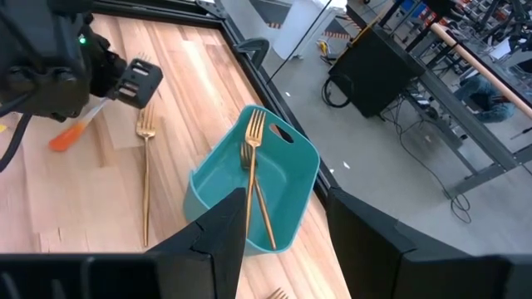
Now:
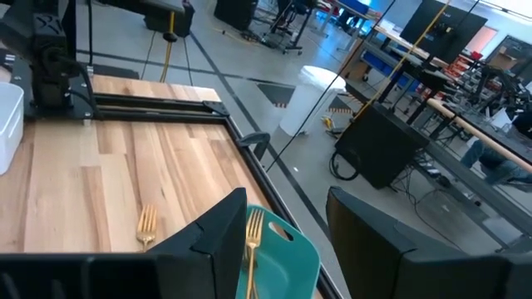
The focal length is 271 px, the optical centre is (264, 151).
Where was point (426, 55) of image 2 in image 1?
out of view
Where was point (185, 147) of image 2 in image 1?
[179, 49]
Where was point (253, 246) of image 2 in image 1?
[254, 144]
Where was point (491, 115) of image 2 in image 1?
[493, 45]
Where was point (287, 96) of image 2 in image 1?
[281, 16]
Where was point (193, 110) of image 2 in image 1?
[185, 11]
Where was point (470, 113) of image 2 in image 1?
[472, 42]
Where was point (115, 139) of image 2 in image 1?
[101, 33]
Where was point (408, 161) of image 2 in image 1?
[401, 91]
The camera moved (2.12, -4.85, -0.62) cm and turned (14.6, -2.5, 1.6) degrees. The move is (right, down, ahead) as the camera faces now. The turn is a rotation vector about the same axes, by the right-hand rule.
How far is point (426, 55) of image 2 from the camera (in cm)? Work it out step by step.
In image 1: out of view, so can't triangulate
Depth ≈ 262.7 cm
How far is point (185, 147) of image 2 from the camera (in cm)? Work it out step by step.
In image 1: (179, 49)
Lens distortion: small
Corrected for the turn = (179, 49) rotated by (-14.6, 2.5, -1.6) degrees = (195, 125)
Disparity in y = 125 - 147 = -22 px
Pixels from centre = 125 - 151 = -26 px
Depth = (focal length * move down - pixels from centre * move ahead) / disparity = (271 * (-4.85) - (-26) * (-0.62)) / (-22) = (-1314.35 - 16.12) / (-22) = -1330.47 / (-22) = 60.5 cm
